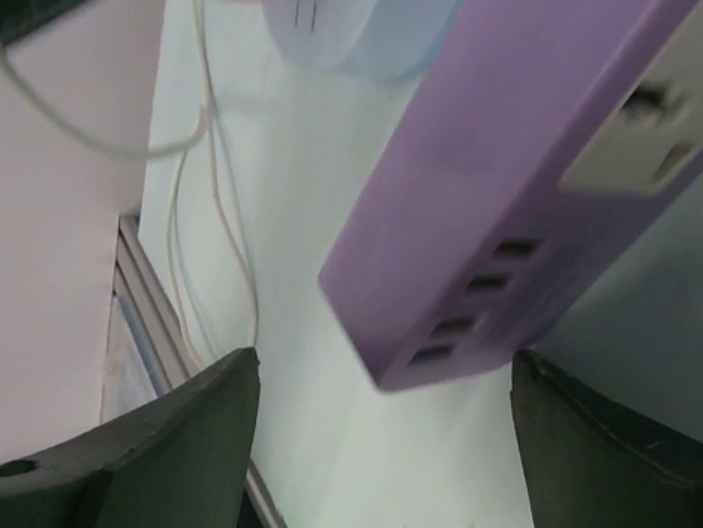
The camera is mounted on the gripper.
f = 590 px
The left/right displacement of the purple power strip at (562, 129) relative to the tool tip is 1.1 inches right.
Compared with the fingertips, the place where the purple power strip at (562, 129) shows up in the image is higher.
